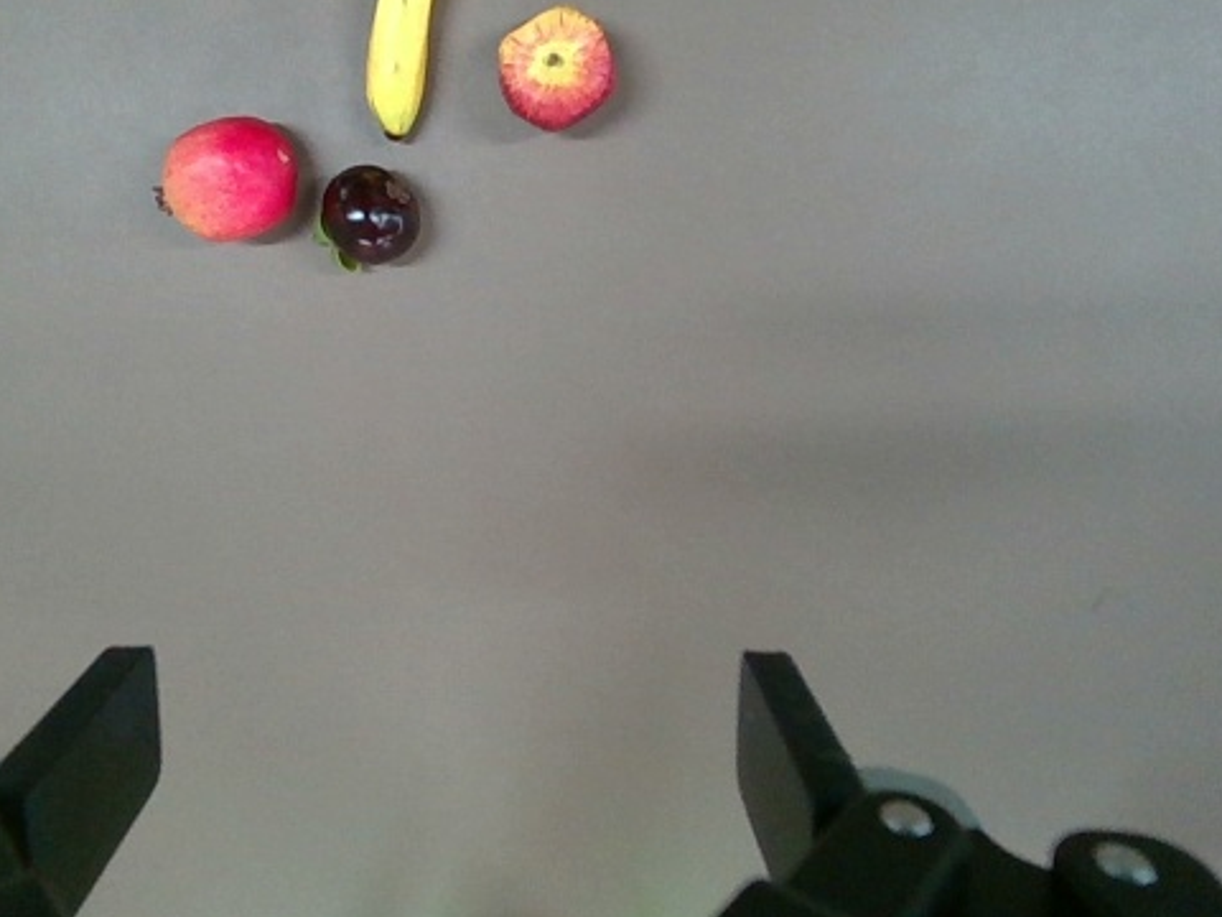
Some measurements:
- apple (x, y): 558,67
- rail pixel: Not visible
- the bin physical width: Not in frame
